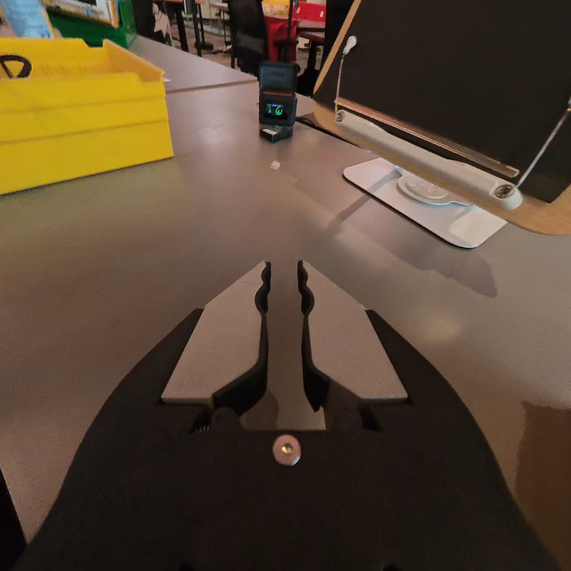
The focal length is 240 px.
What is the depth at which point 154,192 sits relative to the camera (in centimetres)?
31.0

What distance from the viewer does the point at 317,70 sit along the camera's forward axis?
7.848ft

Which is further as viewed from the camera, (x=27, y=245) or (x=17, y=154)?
(x=17, y=154)

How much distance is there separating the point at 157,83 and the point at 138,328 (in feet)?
1.004

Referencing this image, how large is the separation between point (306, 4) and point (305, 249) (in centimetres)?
321.1

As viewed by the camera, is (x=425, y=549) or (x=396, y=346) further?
(x=396, y=346)

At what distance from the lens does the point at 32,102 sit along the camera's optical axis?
0.243 m

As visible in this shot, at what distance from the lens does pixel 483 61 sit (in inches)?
8.60

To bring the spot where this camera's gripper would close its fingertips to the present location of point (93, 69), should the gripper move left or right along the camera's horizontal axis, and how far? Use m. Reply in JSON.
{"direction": "left", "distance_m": 0.306}

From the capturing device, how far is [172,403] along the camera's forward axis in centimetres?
6.3

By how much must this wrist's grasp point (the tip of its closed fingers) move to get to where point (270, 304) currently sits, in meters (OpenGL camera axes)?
(-0.013, -0.031, -0.066)

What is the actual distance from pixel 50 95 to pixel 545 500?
528 millimetres

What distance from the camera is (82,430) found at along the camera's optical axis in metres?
0.147

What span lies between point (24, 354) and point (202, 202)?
222 millimetres

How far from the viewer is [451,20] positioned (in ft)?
0.753

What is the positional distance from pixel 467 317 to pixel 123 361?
299 millimetres

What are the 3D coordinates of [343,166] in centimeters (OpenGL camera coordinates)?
(10.1, 20.5, -41.3)

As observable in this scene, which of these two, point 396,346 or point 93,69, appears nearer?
point 396,346

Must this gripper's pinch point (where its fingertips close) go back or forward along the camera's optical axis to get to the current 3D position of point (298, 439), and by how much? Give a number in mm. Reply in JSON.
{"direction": "back", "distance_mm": 101}

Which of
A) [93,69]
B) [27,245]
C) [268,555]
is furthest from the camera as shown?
[93,69]

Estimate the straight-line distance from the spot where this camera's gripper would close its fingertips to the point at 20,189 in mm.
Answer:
353

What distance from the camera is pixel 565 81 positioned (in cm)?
19.1

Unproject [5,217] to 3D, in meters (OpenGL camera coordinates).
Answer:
(-0.299, 0.073, -0.256)

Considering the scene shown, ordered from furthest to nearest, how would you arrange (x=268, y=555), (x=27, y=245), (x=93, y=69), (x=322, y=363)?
(x=93, y=69) > (x=27, y=245) > (x=322, y=363) > (x=268, y=555)

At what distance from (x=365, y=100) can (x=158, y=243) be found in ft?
0.939

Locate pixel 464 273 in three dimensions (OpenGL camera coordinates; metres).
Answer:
(0.201, 0.014, -0.270)

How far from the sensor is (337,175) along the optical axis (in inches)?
15.42
